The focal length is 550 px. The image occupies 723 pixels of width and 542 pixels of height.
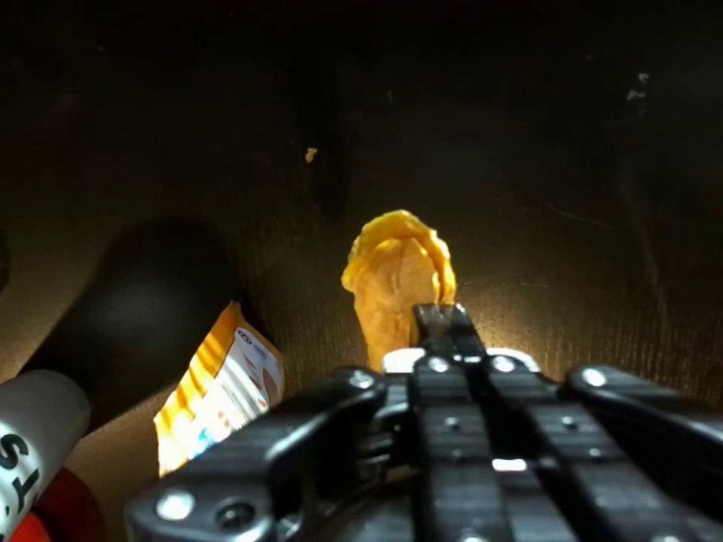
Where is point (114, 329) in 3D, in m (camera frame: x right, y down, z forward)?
(-0.166, 0.039, 0.366)

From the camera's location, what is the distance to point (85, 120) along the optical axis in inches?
13.25

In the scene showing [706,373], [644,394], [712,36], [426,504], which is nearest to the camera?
[426,504]

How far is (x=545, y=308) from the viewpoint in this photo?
1.200 feet

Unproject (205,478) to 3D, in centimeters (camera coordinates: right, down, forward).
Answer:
(-2.6, 3.4, 9.0)

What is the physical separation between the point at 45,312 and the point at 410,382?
324 mm

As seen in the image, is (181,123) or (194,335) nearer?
(181,123)

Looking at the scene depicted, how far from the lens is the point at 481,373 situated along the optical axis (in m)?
0.13

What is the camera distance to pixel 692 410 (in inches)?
4.34

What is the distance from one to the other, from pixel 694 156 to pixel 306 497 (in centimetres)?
34.2

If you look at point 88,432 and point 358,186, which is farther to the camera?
point 88,432

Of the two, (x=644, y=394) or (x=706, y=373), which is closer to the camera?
(x=644, y=394)

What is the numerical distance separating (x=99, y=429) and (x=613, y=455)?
378 millimetres

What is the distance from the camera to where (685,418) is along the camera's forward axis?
10.7cm

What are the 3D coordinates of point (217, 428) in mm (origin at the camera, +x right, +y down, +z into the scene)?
(-59, 64, 222)

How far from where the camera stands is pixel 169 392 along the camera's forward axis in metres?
0.38

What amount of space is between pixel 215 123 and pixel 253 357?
145 millimetres

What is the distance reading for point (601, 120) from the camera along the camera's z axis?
34.0 centimetres

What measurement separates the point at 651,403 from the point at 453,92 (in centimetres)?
26.0

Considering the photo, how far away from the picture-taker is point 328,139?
13.40 inches

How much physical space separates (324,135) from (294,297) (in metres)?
0.11

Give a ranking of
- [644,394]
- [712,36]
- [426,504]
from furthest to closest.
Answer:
[712,36], [644,394], [426,504]

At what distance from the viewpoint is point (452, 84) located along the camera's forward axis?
1.096 ft
